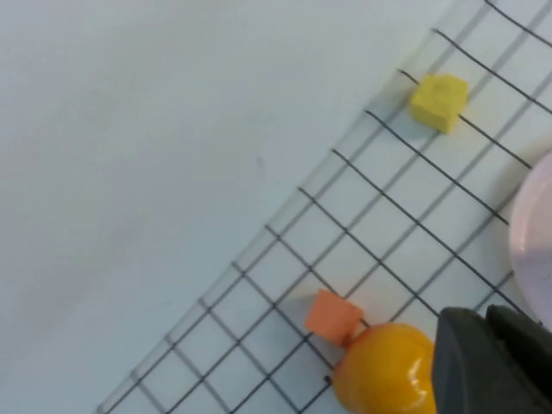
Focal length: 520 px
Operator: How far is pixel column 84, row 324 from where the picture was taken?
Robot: Pixel column 84, row 324 sits about 412 millimetres away.
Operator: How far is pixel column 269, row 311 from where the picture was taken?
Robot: Pixel column 269, row 311 sits about 505 millimetres away.
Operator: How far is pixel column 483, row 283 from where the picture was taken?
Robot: Pixel column 483, row 283 sits about 459 millimetres away.
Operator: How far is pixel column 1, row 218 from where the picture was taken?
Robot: Pixel column 1, row 218 sits about 287 millimetres away.
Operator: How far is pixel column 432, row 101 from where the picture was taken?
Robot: Pixel column 432, row 101 sits about 480 millimetres away.
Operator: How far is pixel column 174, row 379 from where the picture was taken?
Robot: Pixel column 174, row 379 sits about 511 millimetres away.
